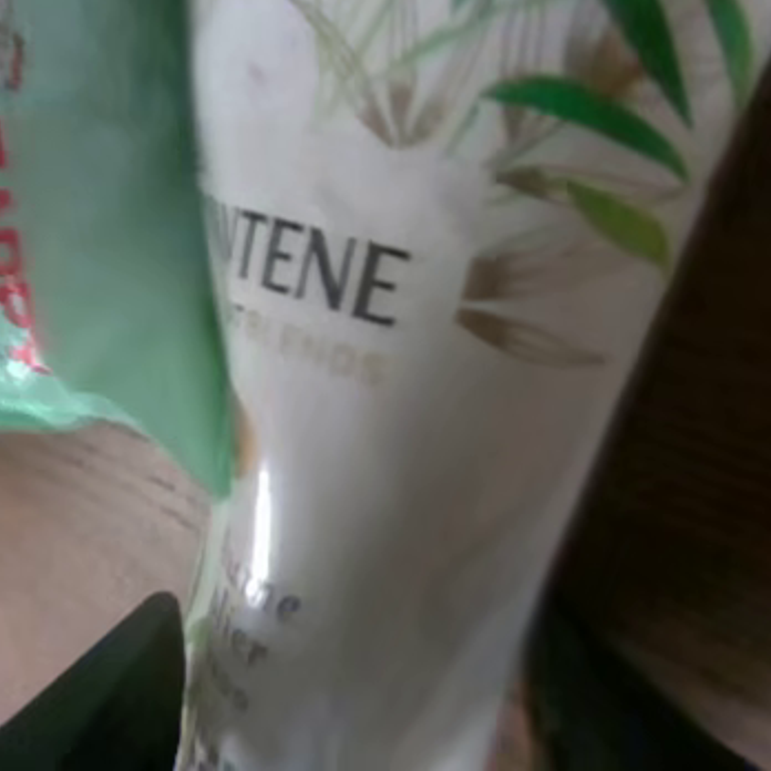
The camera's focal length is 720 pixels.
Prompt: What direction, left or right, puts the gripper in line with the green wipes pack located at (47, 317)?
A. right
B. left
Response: B.

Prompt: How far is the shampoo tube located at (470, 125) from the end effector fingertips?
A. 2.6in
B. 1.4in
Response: A.

